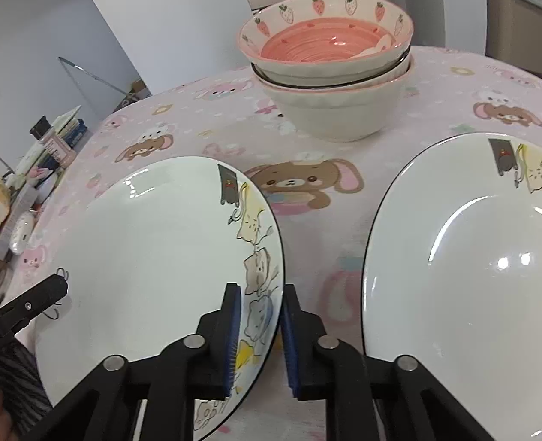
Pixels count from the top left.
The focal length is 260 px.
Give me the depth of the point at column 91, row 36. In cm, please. 196.3 centimetres.
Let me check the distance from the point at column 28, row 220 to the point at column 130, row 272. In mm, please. 275 millimetres.
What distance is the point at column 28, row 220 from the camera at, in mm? 269 millimetres.
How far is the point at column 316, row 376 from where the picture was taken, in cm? 6.5 centimetres.
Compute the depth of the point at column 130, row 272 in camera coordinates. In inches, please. 6.9 inches.
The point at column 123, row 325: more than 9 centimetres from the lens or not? Yes.
